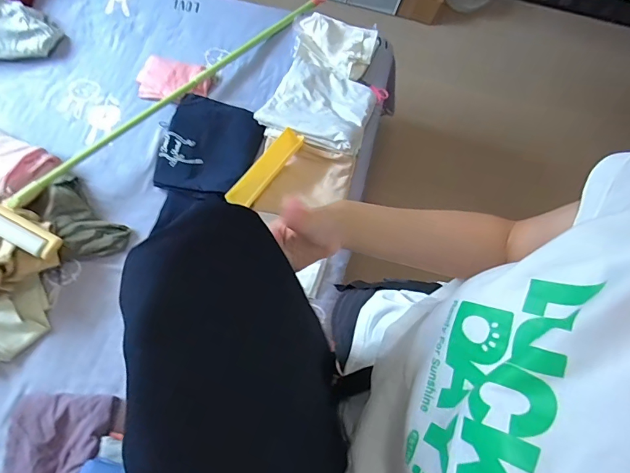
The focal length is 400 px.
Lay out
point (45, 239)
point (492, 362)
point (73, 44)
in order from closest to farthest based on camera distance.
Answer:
point (492, 362), point (45, 239), point (73, 44)

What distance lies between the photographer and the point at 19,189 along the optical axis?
2.841 feet

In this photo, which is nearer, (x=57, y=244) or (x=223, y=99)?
(x=57, y=244)

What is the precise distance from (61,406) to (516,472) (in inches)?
34.86

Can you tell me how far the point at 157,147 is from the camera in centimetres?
103.4

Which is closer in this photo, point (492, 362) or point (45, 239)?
point (492, 362)

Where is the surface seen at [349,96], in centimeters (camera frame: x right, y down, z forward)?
(9.2, -38.8, 112.1)

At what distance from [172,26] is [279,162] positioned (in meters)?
0.547

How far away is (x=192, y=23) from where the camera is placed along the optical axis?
118.4 centimetres

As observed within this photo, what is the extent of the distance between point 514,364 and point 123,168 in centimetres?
101.1

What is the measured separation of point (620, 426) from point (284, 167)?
3.045 feet

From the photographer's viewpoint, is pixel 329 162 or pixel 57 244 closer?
pixel 57 244

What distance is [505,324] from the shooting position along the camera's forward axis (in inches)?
10.93

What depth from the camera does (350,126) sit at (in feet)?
3.457

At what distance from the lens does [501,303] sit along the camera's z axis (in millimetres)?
283

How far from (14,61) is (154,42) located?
0.380 meters

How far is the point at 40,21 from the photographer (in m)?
1.052

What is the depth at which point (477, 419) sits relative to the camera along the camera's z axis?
0.248 m

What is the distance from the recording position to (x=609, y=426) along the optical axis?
0.202 meters

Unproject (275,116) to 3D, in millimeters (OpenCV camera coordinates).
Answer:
(-107, -317, 1055)

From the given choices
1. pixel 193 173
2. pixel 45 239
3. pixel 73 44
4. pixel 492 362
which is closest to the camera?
pixel 492 362

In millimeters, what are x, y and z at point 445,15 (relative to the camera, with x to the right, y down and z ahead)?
(580, -995, 1869)

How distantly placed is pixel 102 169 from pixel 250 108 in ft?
1.431
